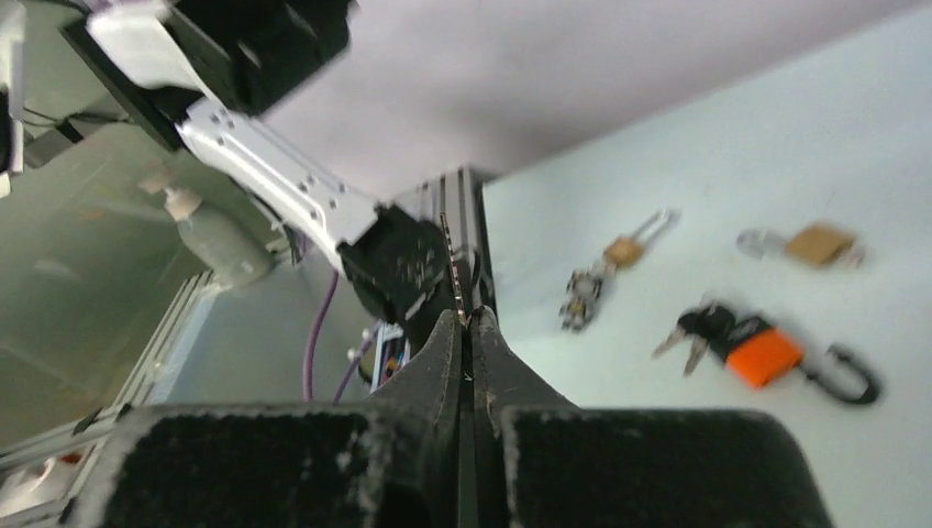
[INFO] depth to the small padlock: 45.6 centimetres.
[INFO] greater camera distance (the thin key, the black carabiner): The thin key.
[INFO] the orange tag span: 4.3 centimetres.
